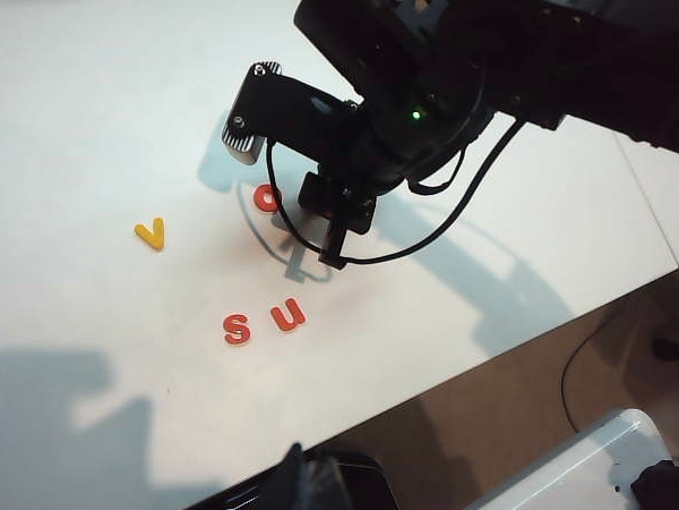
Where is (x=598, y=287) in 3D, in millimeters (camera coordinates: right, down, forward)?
(279, 35, 547)

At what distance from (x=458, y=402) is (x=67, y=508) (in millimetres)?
1029

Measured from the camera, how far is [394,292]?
0.472 m

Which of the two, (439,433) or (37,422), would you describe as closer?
(37,422)

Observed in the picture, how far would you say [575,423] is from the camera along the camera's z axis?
1332 millimetres

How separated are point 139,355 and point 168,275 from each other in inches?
2.52

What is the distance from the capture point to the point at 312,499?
8.4 centimetres

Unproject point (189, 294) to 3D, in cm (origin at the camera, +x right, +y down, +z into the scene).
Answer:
(-12.0, 3.1, 41.6)

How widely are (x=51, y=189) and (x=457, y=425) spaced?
1070mm

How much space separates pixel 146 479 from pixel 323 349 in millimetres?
160

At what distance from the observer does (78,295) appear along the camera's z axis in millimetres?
392

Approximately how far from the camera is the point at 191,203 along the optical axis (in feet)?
1.435

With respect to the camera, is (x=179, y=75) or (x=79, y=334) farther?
(x=179, y=75)

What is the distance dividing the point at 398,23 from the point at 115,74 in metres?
0.295

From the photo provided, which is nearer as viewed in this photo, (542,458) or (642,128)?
(642,128)

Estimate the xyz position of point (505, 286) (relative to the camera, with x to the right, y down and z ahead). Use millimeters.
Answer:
(167, 31, 511)

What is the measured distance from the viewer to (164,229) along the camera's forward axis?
424mm

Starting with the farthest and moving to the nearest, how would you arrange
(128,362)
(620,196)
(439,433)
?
(439,433)
(620,196)
(128,362)

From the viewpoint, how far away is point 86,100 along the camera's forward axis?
1.427 feet

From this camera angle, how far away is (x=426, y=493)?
1.160 m

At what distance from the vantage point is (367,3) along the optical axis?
0.260m

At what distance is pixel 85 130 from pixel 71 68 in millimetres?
58

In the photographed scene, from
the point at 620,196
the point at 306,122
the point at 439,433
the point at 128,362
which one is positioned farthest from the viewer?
the point at 439,433
